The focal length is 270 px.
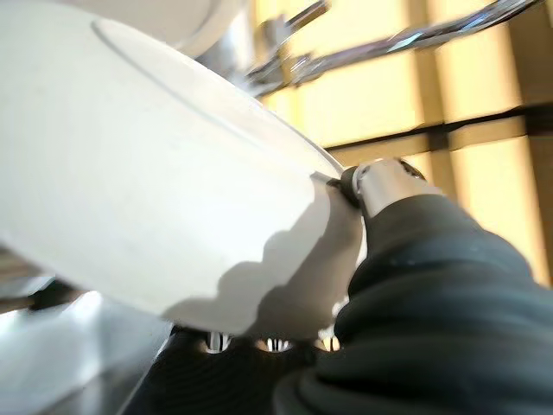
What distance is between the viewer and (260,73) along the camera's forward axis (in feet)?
1.22

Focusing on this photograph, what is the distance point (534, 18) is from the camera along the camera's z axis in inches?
15.30

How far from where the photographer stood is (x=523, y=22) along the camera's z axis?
0.39m

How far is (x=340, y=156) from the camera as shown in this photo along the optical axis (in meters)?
0.43

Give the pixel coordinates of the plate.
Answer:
(148,191)
